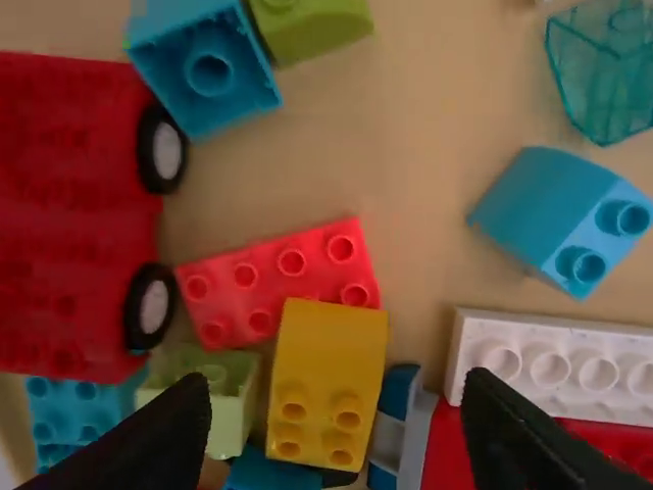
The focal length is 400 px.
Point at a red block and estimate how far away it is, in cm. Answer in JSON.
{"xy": [281, 277], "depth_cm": 13.0}
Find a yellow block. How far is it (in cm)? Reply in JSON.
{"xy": [329, 369], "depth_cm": 11.6}
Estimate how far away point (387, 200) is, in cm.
13.6
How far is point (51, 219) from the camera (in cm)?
11.6
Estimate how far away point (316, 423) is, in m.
0.120
